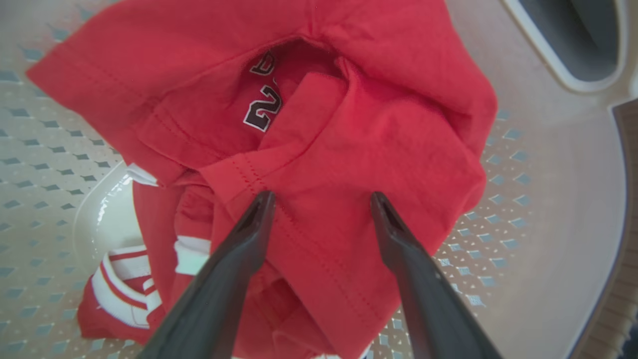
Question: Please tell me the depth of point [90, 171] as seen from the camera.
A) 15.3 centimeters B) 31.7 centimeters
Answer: A

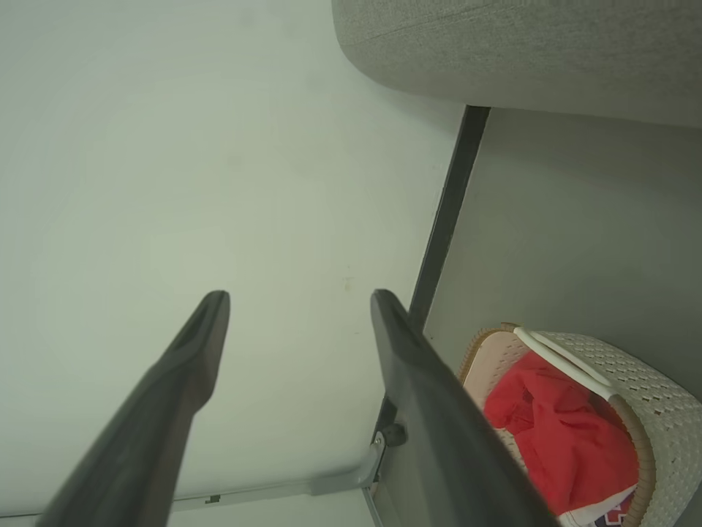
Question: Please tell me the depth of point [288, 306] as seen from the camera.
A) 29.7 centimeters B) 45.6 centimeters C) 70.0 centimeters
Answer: C

